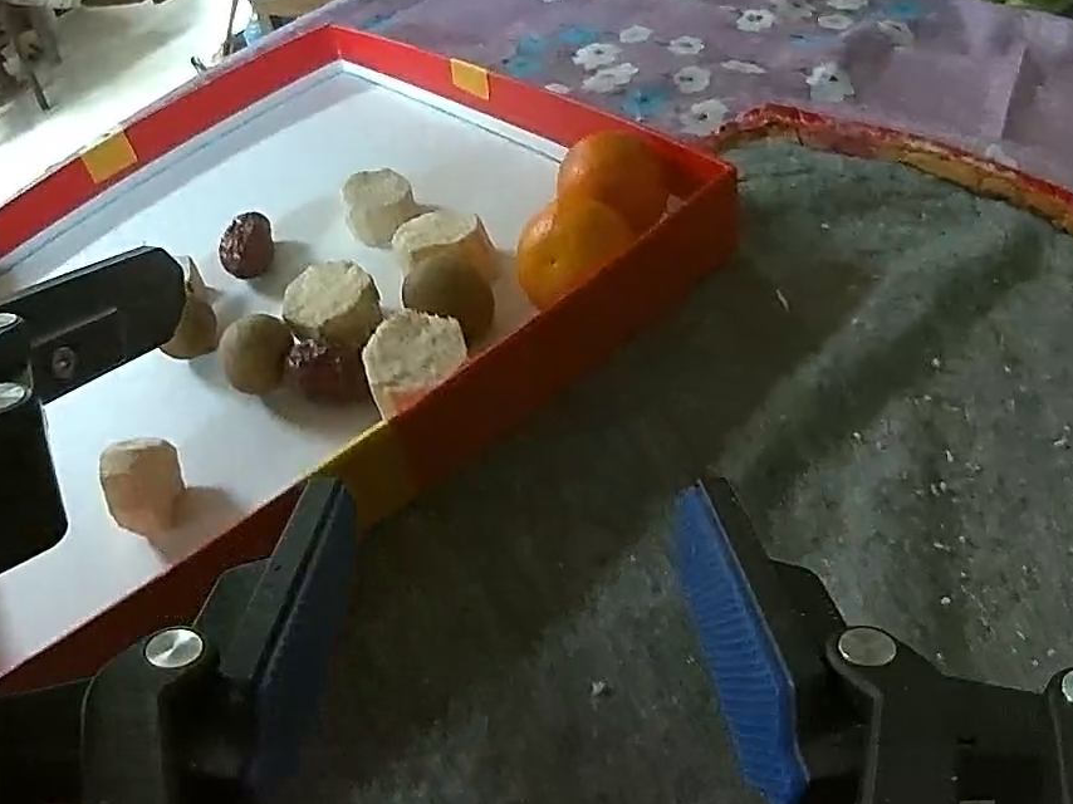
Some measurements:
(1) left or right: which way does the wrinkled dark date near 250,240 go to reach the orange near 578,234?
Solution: Right
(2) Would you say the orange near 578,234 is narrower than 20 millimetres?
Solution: No
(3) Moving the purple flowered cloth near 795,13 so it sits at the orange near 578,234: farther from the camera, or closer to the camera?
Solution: Closer
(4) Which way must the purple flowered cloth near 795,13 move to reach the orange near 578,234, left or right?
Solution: Left
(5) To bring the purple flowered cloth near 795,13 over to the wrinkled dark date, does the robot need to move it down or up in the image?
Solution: Down
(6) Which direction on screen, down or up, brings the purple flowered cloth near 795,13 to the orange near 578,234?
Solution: Down
